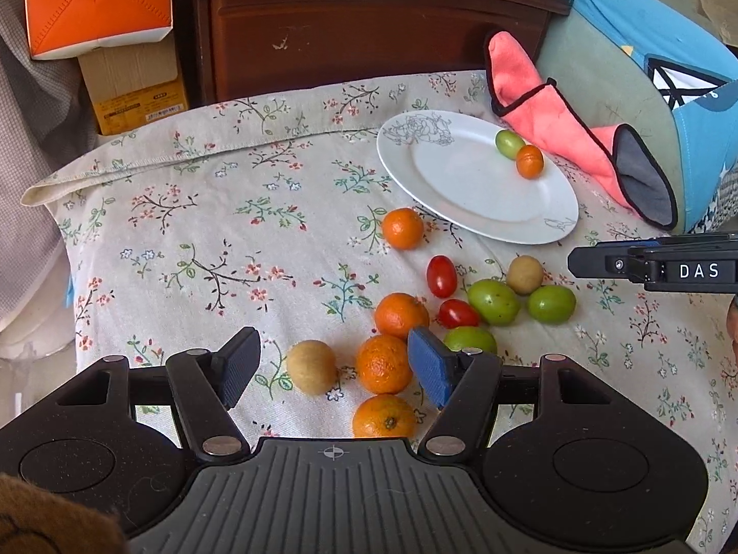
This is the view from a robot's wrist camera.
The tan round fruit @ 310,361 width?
1.0 inches
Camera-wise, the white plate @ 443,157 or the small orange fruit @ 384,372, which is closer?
the small orange fruit
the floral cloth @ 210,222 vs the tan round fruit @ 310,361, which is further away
the floral cloth
